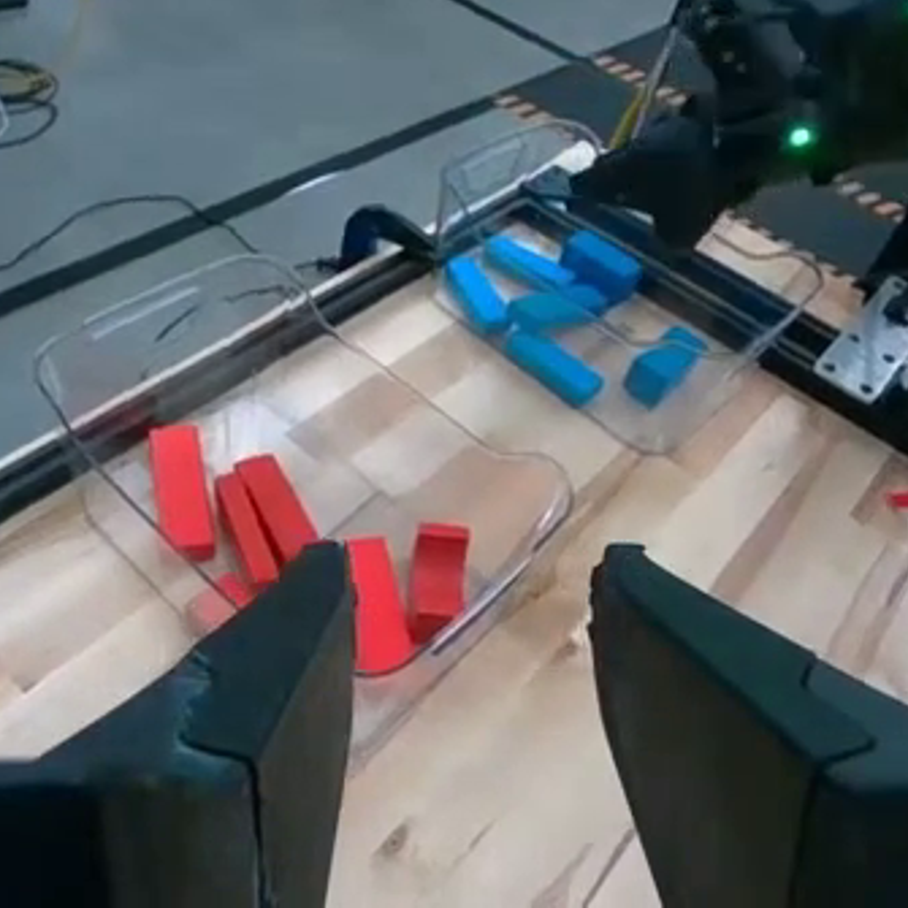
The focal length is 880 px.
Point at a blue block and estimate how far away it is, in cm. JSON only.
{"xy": [540, 356], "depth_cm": 64.3}
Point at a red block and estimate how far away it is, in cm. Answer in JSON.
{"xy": [383, 638], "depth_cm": 46.4}
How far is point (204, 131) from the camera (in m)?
2.44
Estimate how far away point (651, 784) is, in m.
0.09
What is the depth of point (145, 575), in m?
0.49
